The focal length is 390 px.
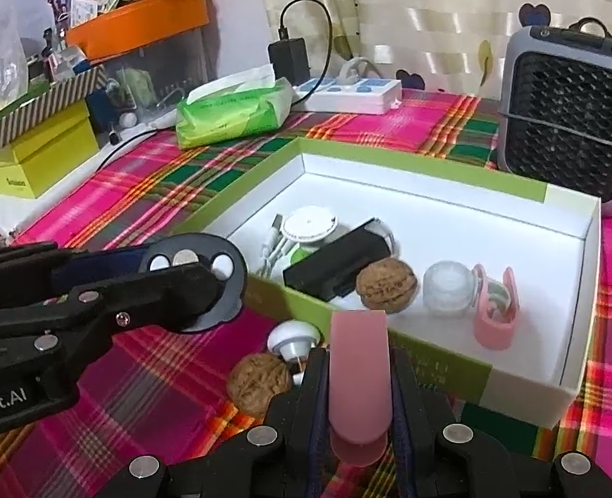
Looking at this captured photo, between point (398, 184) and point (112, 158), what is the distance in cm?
42.5

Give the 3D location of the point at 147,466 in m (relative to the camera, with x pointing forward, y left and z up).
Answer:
(0.067, 0.035, -0.045)

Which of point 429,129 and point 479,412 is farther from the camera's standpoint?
point 429,129

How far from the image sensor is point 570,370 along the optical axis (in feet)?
0.441

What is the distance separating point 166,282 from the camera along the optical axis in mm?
128

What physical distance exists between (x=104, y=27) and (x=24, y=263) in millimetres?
570

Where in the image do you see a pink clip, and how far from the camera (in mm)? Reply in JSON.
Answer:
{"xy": [357, 368], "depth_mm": 105}

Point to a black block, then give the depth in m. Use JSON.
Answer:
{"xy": [337, 264], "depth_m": 0.205}

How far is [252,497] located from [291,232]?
6.69 inches

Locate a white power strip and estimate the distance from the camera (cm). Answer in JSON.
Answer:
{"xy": [351, 96], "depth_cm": 44.1}

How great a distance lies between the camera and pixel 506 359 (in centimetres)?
16.5

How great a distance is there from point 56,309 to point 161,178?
32.9 cm

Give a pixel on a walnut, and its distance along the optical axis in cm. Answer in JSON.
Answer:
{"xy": [387, 284], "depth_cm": 18.8}

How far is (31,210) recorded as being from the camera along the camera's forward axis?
17.43 inches

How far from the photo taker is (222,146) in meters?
0.436

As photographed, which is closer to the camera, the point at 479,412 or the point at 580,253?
the point at 479,412

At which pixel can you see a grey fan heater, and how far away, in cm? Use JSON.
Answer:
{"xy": [575, 123], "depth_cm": 20.8}

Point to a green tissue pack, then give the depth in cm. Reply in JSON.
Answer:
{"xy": [230, 109], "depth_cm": 43.1}

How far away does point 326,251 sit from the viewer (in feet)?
0.697

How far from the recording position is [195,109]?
0.444m

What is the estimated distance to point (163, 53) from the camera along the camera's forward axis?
0.589 meters

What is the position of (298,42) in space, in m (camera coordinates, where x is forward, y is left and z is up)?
(0.478, 0.018, 0.282)

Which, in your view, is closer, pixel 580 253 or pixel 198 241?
pixel 198 241
